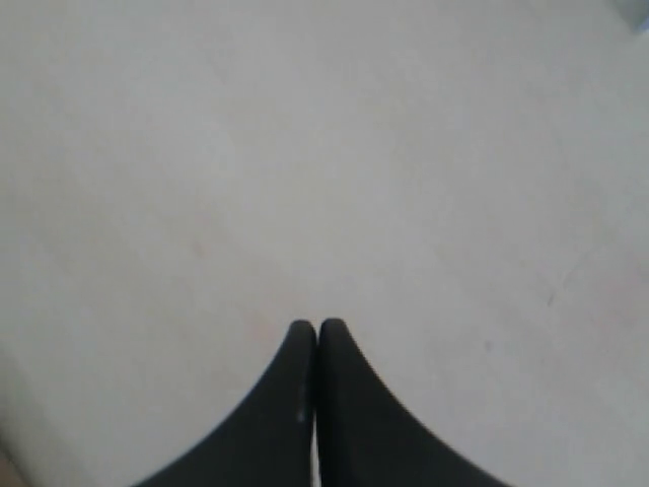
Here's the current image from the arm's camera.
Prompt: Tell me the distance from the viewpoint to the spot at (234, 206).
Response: The spot at (234, 206) sits about 28.6 centimetres away.

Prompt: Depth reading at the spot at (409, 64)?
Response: The camera is 31.7 centimetres from the spot at (409, 64).

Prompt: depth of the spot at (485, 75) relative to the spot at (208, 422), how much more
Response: Roughly 5.8 centimetres.

